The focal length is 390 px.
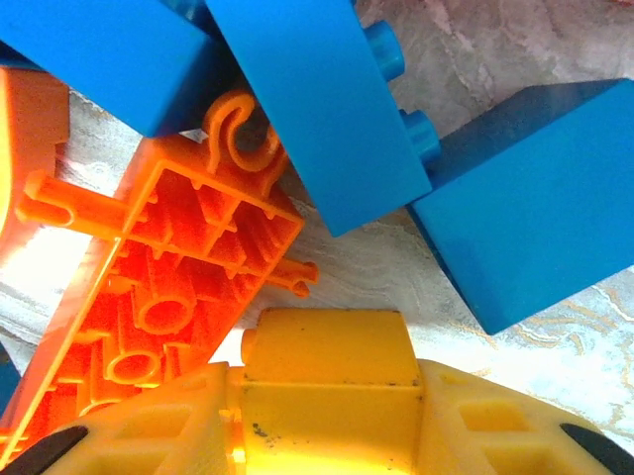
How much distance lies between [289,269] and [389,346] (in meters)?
0.030

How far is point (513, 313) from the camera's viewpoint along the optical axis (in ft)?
0.238

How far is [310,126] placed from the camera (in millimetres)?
62

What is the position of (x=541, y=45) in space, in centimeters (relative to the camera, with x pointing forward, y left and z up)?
(8.6, -5.0, 4.3)

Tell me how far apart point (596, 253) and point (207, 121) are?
0.245 feet

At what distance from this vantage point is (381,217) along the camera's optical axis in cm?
10.0

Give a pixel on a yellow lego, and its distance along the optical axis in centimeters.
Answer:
(328,360), 8.6 centimeters

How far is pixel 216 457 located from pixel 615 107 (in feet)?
0.296

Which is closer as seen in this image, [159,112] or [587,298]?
[159,112]

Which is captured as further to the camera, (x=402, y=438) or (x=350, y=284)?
(x=350, y=284)

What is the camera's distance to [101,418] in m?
0.067

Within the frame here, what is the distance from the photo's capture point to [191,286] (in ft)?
0.279

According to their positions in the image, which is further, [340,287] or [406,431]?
[340,287]

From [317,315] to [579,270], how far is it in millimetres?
61

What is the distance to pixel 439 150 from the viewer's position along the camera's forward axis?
66 mm

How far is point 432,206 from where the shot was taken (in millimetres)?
66

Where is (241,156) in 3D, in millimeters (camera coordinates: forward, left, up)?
(74, 15, 16)

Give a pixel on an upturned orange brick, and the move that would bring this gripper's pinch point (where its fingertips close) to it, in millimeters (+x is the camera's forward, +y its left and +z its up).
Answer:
(149, 286), offset (-14, 36, 25)

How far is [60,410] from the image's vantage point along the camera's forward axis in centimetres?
9.4
